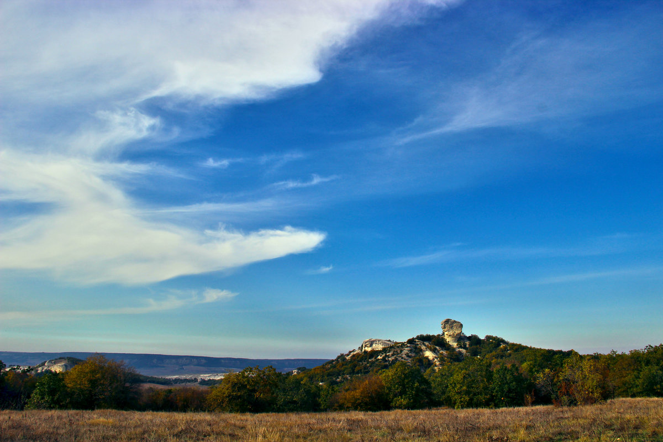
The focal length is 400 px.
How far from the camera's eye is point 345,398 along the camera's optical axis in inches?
2281

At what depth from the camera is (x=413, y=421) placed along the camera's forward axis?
86.4 ft

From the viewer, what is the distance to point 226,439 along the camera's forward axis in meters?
18.9

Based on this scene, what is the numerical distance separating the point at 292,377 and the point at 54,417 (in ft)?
127

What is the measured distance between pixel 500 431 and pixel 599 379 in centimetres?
5278

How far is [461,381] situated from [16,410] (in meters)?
57.3

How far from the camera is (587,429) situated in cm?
2039

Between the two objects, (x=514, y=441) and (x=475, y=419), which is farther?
(x=475, y=419)

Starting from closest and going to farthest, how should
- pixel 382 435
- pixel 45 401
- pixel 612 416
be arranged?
pixel 382 435
pixel 612 416
pixel 45 401

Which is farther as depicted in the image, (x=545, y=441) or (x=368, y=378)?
(x=368, y=378)

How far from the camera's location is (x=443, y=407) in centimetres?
5875

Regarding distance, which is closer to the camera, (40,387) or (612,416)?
(612,416)

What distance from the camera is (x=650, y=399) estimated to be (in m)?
46.7

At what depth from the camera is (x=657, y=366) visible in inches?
2805

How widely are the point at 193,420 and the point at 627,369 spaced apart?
263 feet

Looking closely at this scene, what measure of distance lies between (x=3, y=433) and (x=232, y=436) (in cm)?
1088

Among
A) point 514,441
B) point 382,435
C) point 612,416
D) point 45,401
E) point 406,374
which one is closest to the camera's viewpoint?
point 514,441

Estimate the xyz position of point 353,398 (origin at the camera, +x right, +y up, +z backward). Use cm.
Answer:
(321, -2548, -5675)

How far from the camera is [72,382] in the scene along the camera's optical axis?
167 ft

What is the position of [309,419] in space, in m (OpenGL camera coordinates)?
(-1.70, -15.48, -30.84)

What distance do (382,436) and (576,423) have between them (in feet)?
40.6

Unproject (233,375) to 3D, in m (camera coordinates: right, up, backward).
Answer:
(-13.69, -21.55, -55.22)

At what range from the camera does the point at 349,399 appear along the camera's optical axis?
56875mm
